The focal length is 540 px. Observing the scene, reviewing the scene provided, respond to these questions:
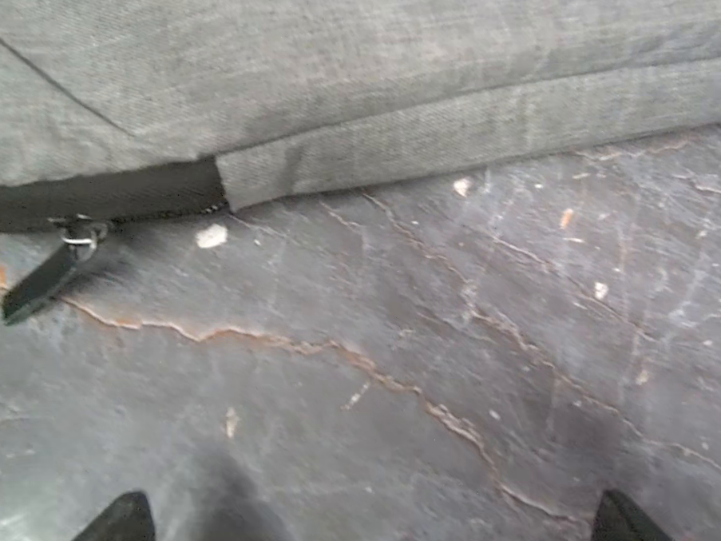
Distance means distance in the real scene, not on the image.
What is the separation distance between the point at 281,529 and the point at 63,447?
5.2cm

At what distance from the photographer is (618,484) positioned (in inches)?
5.07

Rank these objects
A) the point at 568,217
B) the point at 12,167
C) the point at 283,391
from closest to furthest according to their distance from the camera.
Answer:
the point at 12,167, the point at 283,391, the point at 568,217

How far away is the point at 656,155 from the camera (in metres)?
0.166

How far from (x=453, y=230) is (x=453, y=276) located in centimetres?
1.3

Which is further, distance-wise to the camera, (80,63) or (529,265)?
(529,265)

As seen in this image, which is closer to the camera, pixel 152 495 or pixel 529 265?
pixel 152 495

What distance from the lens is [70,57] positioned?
0.121 metres

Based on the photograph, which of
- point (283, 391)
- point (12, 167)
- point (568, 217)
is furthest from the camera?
point (568, 217)

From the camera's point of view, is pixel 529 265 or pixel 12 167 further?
pixel 529 265

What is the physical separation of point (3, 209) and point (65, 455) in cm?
5.2

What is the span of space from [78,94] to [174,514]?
0.087 meters

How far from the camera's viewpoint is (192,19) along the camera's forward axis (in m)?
0.128

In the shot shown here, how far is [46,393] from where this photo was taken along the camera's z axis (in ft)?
0.424

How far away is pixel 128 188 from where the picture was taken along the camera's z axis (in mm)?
118

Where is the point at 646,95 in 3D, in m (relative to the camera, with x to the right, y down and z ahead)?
(0.079, -0.045, 0.143)

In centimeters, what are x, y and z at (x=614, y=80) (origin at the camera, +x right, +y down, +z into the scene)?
(6.8, -4.7, 13.8)

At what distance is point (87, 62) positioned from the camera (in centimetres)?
12.0

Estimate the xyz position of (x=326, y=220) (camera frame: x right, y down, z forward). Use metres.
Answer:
(-0.009, -0.013, 0.151)

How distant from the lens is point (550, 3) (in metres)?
0.133

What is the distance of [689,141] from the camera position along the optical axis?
16.9cm

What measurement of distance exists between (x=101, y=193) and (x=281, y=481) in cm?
7.1
